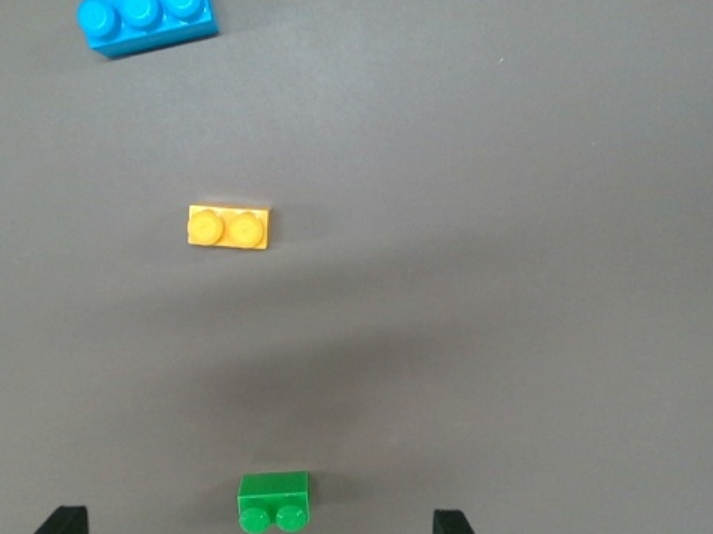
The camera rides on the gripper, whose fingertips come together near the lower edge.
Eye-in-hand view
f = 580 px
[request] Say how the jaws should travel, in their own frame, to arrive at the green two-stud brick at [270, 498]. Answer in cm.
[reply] left by 2, down by 14, forward by 34
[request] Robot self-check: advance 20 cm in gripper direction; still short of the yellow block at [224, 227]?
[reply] yes
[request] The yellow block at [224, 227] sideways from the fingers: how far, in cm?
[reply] left by 5
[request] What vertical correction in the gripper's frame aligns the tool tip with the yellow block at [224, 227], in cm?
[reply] up by 9
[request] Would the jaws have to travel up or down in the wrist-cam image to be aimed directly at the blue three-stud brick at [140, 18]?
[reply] up
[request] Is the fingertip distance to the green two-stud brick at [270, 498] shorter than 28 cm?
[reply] no
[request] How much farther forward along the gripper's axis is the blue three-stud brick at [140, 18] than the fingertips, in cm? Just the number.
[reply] 27
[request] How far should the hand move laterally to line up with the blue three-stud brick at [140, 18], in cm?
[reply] left by 10
